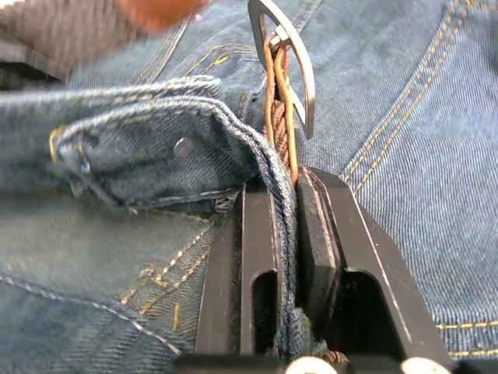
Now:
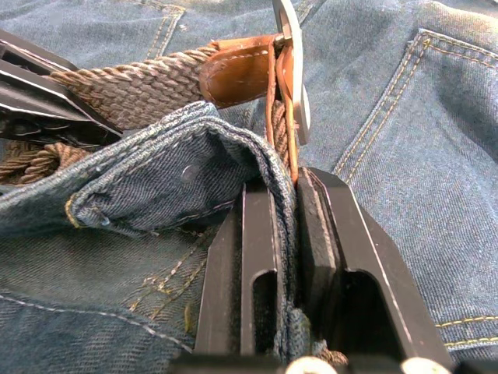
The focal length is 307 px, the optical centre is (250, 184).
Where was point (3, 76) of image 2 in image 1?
out of view
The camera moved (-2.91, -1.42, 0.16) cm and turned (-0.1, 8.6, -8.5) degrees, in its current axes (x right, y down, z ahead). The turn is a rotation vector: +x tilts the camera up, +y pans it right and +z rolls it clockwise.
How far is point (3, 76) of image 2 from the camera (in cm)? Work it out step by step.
In image 1: out of view, so can't triangulate
Depth ~ 10.4 cm
